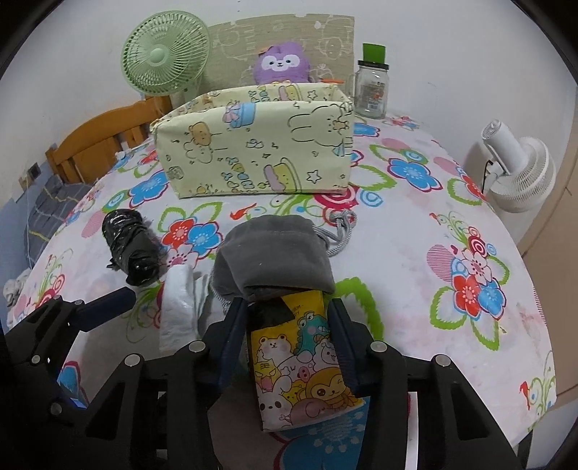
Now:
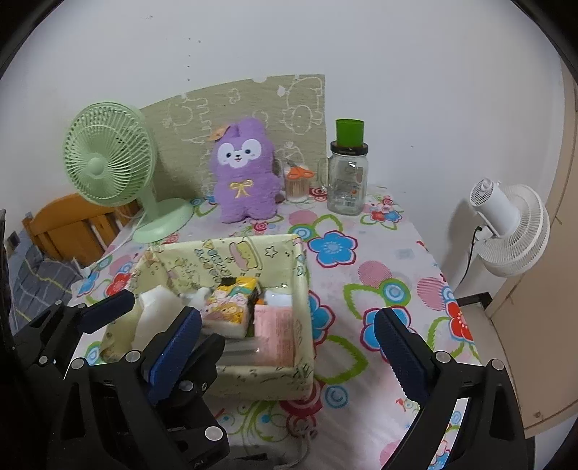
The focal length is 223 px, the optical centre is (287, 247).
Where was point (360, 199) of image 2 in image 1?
[382, 107]
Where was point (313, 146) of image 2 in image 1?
[342, 70]
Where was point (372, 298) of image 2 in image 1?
[395, 154]
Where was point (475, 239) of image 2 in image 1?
[487, 172]
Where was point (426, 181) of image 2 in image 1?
[442, 116]
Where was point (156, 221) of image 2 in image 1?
hidden
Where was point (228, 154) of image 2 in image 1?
[271, 62]
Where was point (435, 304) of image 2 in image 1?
[450, 171]
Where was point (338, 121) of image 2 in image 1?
[364, 44]
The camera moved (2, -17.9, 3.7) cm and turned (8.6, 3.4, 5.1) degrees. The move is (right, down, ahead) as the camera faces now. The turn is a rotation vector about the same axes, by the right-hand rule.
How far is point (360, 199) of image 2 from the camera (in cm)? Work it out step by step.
Match in image 1: (382, 107)
Lens distortion: too large to triangulate
Depth by eye ≈ 40.8 cm
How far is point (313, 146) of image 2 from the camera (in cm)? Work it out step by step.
Match in image 1: (342, 70)
Lens distortion: too large to triangulate
Depth by eye ≈ 48.1 cm
